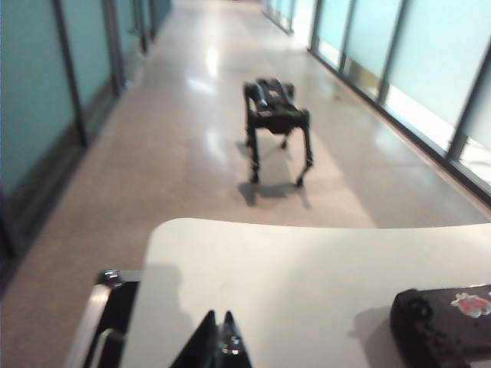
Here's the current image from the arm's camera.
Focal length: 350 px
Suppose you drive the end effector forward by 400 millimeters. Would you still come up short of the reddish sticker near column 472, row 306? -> No
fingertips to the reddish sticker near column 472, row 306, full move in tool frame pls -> Right 0.270 meters; down 0.248 meters; forward 0.232 meters
